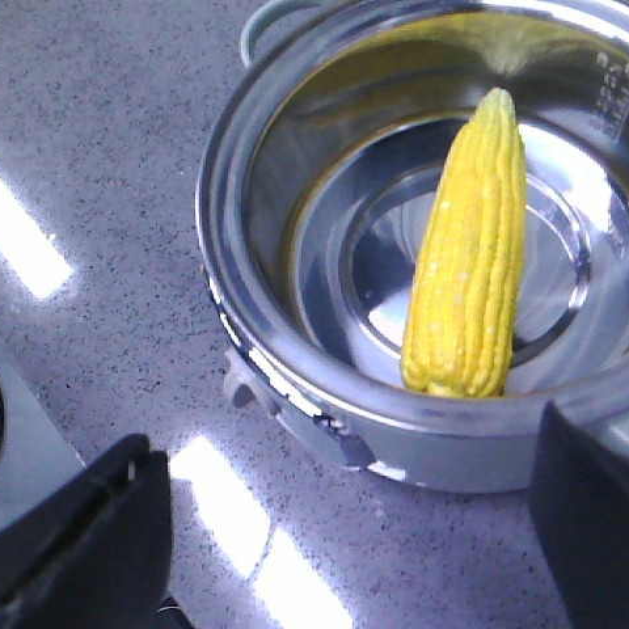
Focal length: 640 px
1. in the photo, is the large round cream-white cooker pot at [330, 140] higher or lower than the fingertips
higher
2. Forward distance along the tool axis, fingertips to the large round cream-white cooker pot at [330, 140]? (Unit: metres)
0.265 metres
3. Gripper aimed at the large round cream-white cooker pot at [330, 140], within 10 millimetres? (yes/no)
no
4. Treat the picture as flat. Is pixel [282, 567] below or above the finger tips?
below
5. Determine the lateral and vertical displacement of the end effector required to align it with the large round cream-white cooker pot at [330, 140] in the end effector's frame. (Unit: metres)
left 0.007 metres and up 0.028 metres
